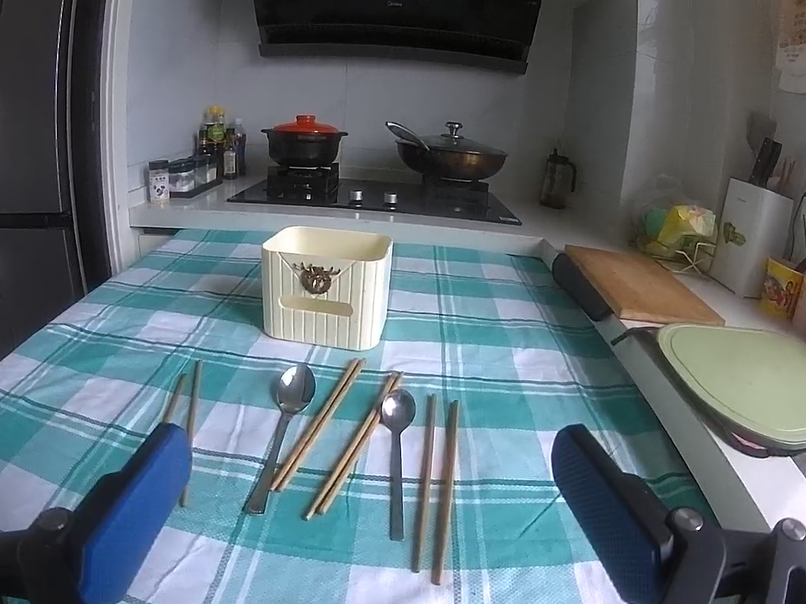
Taking x to grow rightward, would the offset dx = x_centre - x_object for the wooden cutting board seen at column 639, row 289 be negative or positive? negative
To move the wooden cutting board seen at column 639, row 289 toward the middle of the image, do I slide it left or right? left
